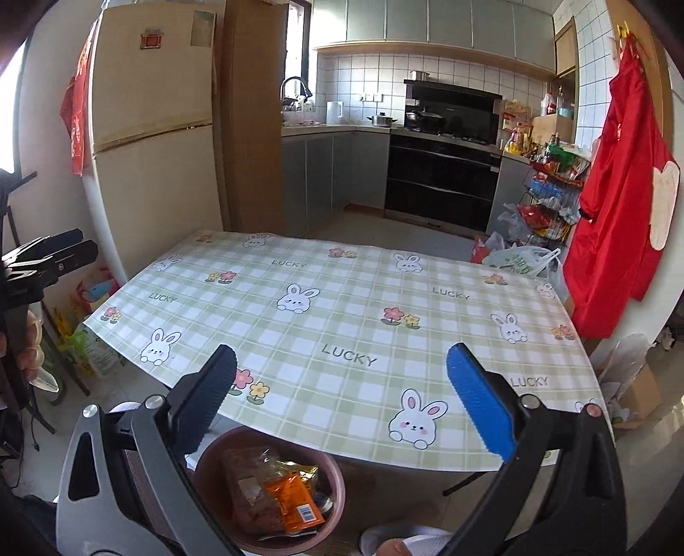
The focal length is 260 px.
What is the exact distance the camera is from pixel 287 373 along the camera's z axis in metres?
0.398

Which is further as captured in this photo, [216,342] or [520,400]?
[216,342]

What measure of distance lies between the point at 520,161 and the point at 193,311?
213.7cm

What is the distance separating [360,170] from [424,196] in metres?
0.591

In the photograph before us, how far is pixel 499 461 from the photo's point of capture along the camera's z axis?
254 millimetres

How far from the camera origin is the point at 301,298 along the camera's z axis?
56.1 cm

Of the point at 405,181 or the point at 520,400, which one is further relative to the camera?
the point at 405,181

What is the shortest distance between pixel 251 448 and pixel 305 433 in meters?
0.200

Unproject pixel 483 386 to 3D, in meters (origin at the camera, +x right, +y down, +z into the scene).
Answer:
(0.051, 0.041, 0.080)

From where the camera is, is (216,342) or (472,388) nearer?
(472,388)

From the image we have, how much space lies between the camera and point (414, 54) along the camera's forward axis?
1830 mm

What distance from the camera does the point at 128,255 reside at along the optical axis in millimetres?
641

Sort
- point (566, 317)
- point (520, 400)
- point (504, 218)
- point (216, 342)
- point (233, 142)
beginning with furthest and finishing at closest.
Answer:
point (504, 218)
point (233, 142)
point (566, 317)
point (216, 342)
point (520, 400)

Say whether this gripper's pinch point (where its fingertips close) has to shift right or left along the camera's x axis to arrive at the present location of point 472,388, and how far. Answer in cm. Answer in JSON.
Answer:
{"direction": "right", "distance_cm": 5.0}

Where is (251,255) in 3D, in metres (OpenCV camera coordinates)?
(-0.258, -0.054, 0.715)

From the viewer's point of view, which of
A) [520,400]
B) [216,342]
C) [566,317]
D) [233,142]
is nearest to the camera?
[520,400]

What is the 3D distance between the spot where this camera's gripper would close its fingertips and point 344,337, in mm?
351

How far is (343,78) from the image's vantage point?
7.373 feet

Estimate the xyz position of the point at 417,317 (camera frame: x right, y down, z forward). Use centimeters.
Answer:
(15.2, 9.0, 52.0)

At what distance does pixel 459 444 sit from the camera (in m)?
0.290

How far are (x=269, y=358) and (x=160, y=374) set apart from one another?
210 millimetres

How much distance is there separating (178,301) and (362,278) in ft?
1.473

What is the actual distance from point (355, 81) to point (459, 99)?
1.096 m

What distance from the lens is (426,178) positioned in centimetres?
197.5

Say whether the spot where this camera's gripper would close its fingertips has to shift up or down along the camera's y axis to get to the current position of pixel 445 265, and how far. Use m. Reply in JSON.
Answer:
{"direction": "up", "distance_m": 0.060}

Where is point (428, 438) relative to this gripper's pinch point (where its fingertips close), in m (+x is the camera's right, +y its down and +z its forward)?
(0.120, 0.194, 0.175)

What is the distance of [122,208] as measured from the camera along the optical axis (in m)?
0.573
